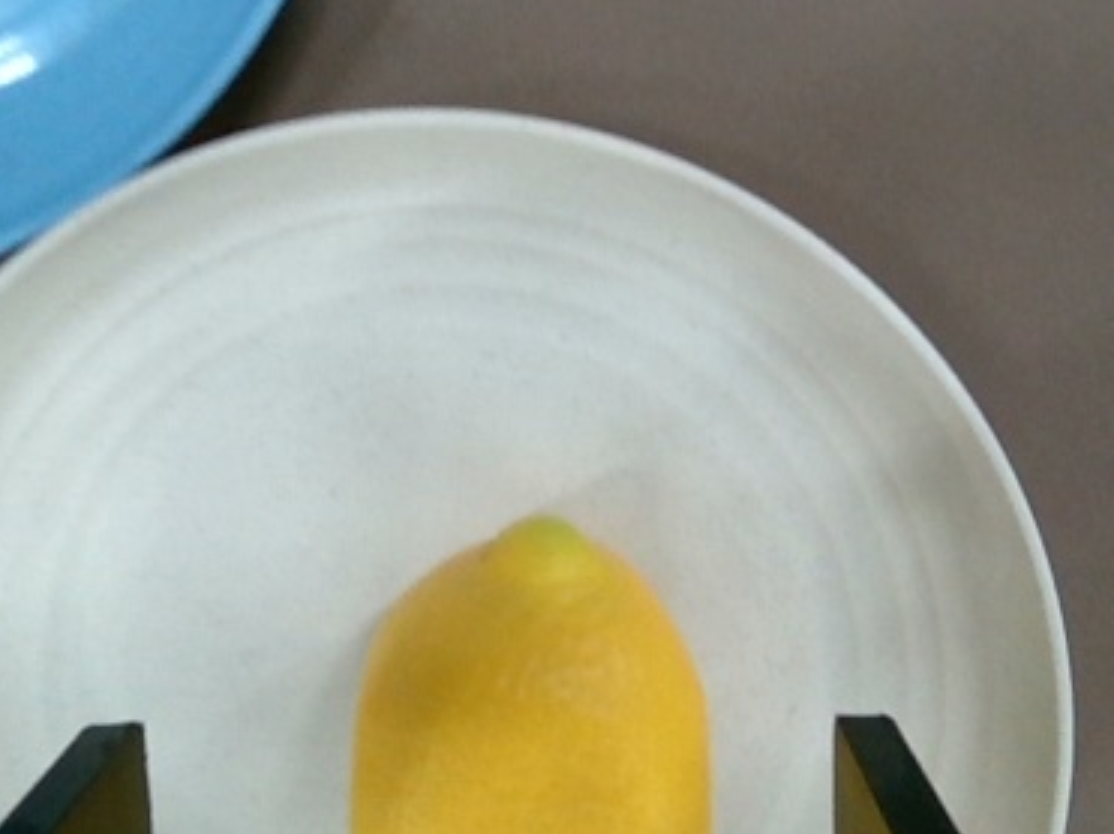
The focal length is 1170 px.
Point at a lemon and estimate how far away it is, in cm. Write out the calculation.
Pixel: (529, 778)
Endpoints: (352, 774), (710, 774)
Apparent size = 710 - 352 = 358 px
Actual size: about 6.2 cm
Distance from the camera = focal length * actual size / apparent size = 1170 * 6.2 / 358 = 20.3 cm
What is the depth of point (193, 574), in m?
0.227
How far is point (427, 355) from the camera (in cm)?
22.1
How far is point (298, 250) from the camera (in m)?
0.210
